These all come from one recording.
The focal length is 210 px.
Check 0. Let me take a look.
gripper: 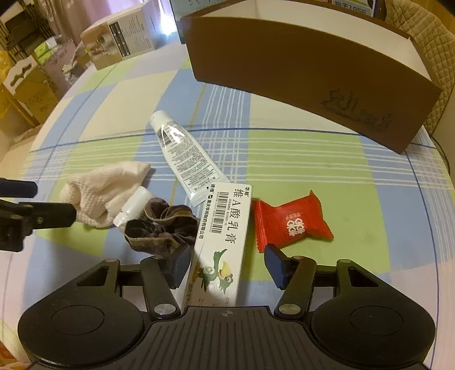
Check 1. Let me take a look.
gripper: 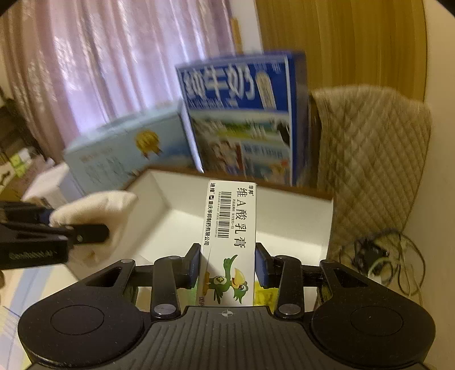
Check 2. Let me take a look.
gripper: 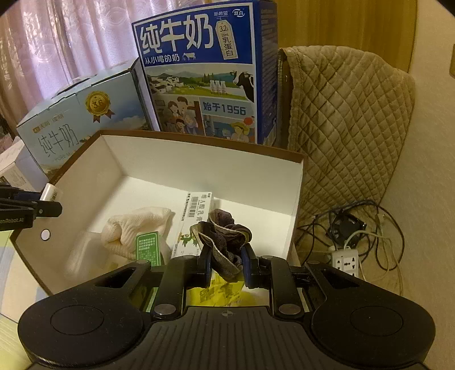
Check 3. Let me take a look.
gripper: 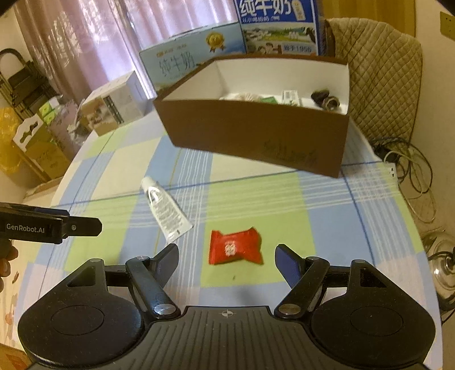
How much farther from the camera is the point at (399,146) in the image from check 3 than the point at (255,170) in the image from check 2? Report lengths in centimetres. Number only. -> 40.5
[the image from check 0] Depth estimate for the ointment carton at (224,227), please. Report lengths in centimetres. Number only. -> 16.8
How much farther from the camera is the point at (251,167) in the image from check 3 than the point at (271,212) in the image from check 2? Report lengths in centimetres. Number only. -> 4.7
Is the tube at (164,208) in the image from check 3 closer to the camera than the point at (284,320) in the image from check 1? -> nope
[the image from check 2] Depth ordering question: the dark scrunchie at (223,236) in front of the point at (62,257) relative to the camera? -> yep
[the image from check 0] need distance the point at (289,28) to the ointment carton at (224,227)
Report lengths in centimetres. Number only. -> 21.5
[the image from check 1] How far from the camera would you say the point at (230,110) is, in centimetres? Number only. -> 35.1
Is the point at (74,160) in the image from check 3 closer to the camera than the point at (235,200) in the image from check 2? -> nope
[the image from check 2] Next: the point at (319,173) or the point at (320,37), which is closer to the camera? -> point at (320,37)
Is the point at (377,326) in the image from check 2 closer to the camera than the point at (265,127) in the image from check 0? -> yep
